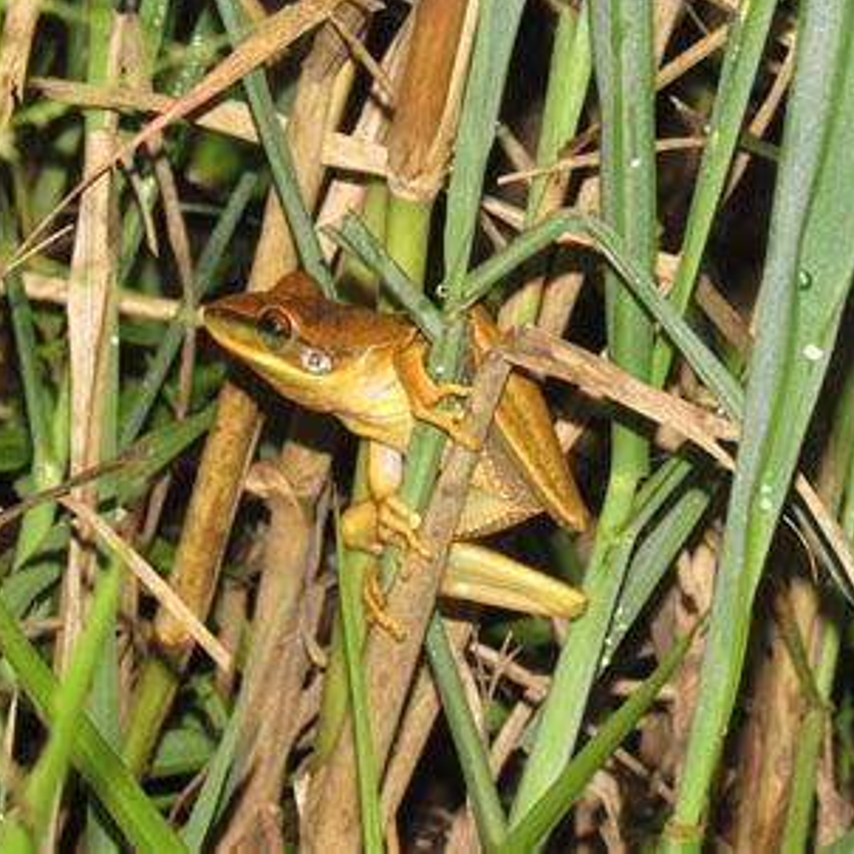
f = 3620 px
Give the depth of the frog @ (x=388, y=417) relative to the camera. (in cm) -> Approximately 41.9 centimetres
